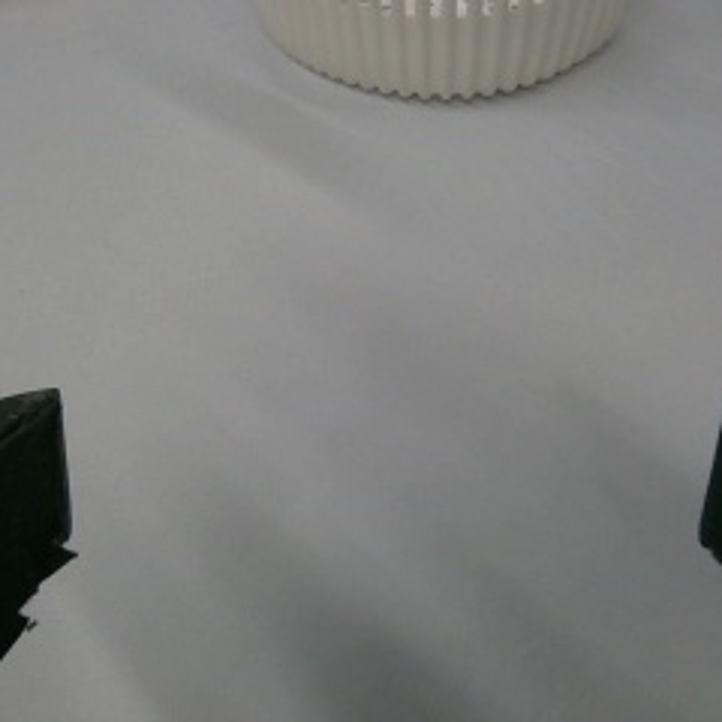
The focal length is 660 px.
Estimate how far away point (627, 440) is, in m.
0.146
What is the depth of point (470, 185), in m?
0.200
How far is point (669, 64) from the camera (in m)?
0.222
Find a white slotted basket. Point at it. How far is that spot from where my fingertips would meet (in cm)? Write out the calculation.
Where the fingertips would meet: pixel (369, 398), depth ~ 11.2 cm
White slotted basket: pixel (431, 49), depth ~ 20.9 cm
Forward = object depth - fingertip depth = 20.9 - 11.2 = 9.7 cm
Right of the fingertips ~ 2.8 cm
Down from the fingertips ~ -10.6 cm
Total distance = sqrt(forward**2 + right**2 + down**2) = sqrt(9.7**2 + 2.8**2 + (-10.6)**2) = 14.6 cm
